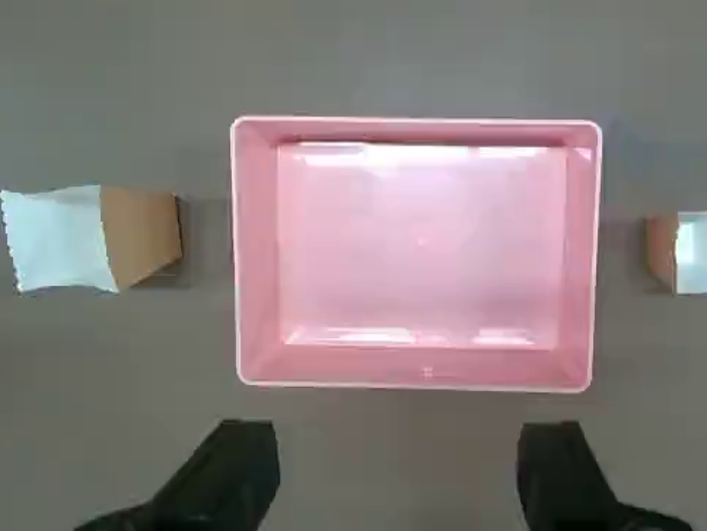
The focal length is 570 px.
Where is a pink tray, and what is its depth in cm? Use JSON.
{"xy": [414, 251], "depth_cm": 59.4}
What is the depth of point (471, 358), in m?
0.580
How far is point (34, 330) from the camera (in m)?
0.614
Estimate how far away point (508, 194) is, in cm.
58.5
